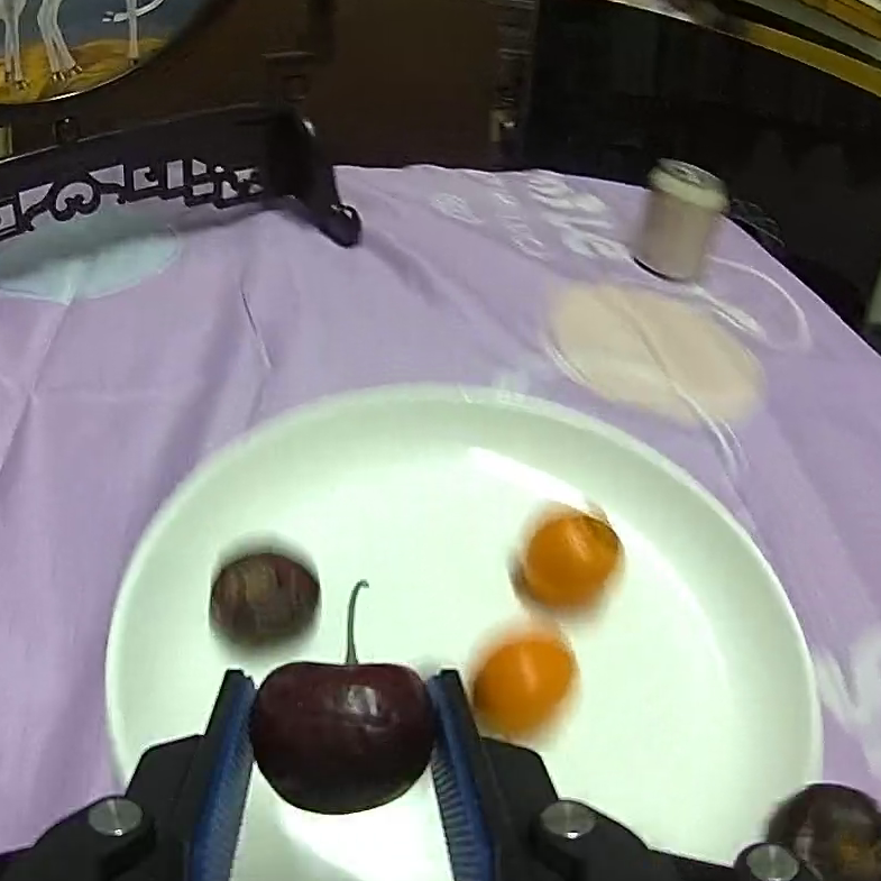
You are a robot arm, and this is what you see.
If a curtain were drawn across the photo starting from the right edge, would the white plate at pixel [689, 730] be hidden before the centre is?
yes
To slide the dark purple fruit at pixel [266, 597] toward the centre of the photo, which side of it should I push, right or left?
left
